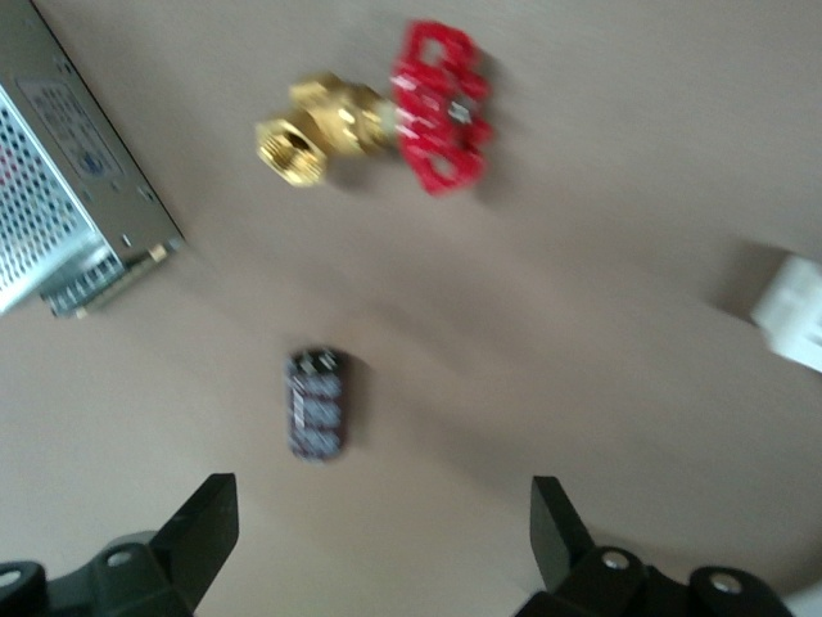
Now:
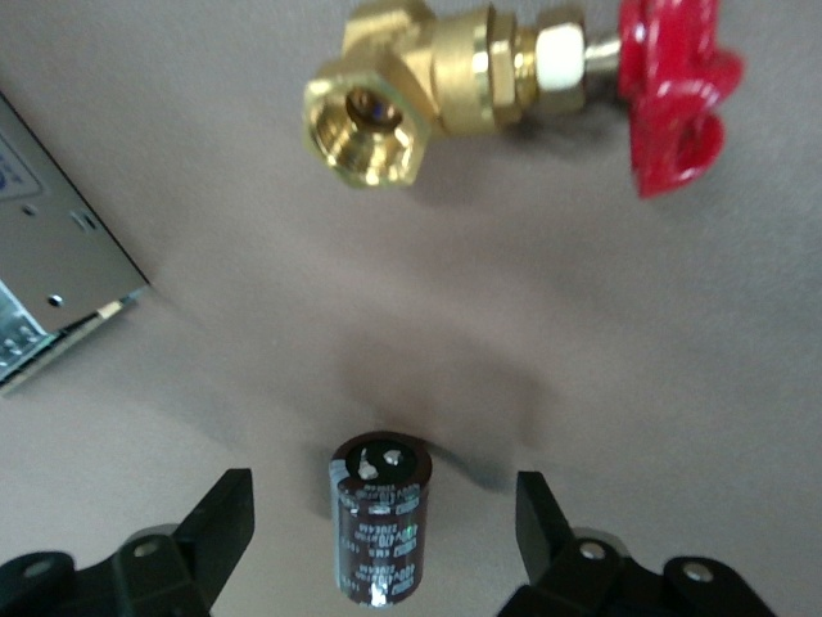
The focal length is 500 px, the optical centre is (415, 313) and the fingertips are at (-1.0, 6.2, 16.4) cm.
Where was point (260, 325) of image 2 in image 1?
[250, 269]
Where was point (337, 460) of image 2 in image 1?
[289, 360]
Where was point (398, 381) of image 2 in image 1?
[334, 311]
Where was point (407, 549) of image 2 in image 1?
[333, 424]
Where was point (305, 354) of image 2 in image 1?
[277, 290]
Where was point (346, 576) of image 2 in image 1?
[289, 435]
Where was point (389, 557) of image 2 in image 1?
[320, 427]
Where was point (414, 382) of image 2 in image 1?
[344, 313]
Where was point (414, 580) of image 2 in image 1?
[338, 448]
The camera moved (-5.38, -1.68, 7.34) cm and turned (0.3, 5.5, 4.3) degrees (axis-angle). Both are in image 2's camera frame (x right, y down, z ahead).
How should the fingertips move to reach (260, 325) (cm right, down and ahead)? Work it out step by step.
Same point in image 1: (250, 269)
Lens distortion: small
With the camera's turn undone = (250, 269) rotated by (-0.3, -5.5, -4.3) degrees = (192, 285)
Parallax in x = 192 - 260 = -68 px
Pixels from centre = 192 - 415 = -223 px
Depth = (focal length * move right - pixels from centre * move ahead) / parallax = (500 * (-5.38) - (-223) * 7.34) / (-68) = (-2690 - (-1636.82)) / (-68) = -1053.18 / (-68) = 15.5 cm
Right of the camera = (x - centre x) * depth / focal length = (260 - 415) * 15.5 / 500 = -4.8 cm
Down from the camera = (y - centre y) * depth / focal length = (325 - 313) * 15.5 / 500 = 0.4 cm
From the fingertips = (right, down, depth) - fingertips = (-4.8, 0.4, 15.5) - (-1.0, 6.2, 16.4) = (-3.8, -5.8, -0.9) cm
Is that point where the fingertips would close? no
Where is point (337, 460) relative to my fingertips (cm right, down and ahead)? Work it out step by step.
Same point in image 1: (289, 360)
Lens distortion: small
With the camera's turn undone = (289, 360) rotated by (-0.3, -5.5, -4.3) degrees = (241, 375)
Parallax in x = 241 - 337 = -96 px
Pixels from centre = 241 - 415 = -174 px
Depth = (focal length * move right - pixels from centre * move ahead) / parallax = (500 * (-5.38) - (-174) * 7.34) / (-96) = (-2690 - (-1277.16)) / (-96) = -1412.84 / (-96) = 14.7 cm
Right of the camera = (x - centre x) * depth / focal length = (337 - 415) * 14.7 / 500 = -2.3 cm
Down from the camera = (y - centre y) * depth / focal length = (460 - 313) * 14.7 / 500 = 4.3 cm
From the fingertips = (right, down, depth) - fingertips = (-2.3, 4.3, 14.7) - (-1.0, 6.2, 16.4) = (-1.3, -1.9, -1.7) cm
Is that point where the fingertips would close? no
